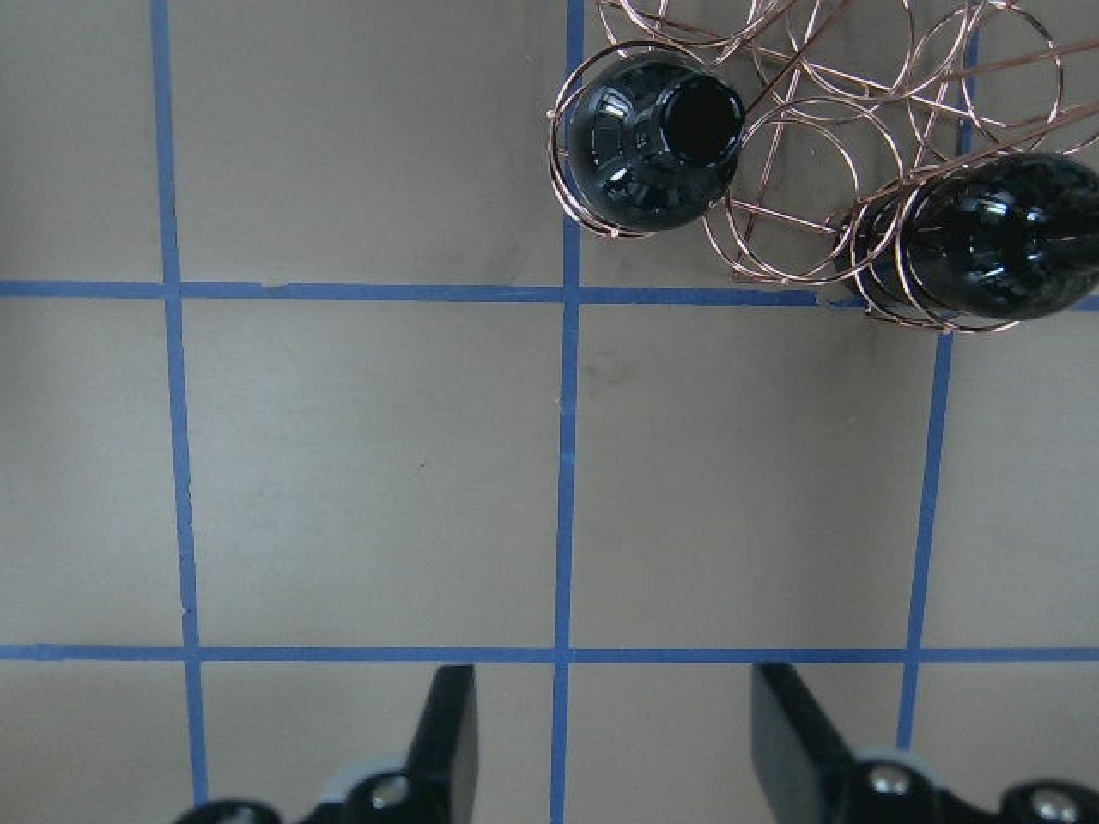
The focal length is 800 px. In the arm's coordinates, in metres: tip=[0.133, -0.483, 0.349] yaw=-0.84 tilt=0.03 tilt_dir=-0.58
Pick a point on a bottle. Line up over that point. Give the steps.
Bottle: pixel (655, 127)
Spot straight below the gripper: (559, 445)
Gap right in the picture ≈ 0.023 m
Gap up in the picture ≈ 0.134 m
Picture right, in the arm's axes = (cos(yaw), sin(yaw)) = (cos(-0.84), sin(-0.84)) = (0.667, -0.745)
Picture up, in the arm's axes = (-sin(yaw), cos(yaw)) = (0.745, 0.667)
Move = gap right * picture right + gap up * picture up = 0.023 * (0.667, -0.745) + 0.134 * (0.745, 0.667) = (0.115, 0.072) m
Target = tip + move = (0.133, -0.483) + (0.115, 0.072) = (0.248, -0.411) m
Length of the move = sqrt(0.115^2 + 0.072^2) = 0.136 m
Lined up to begin with (within 0.02 m)? 0.136 >= 0.02, so no
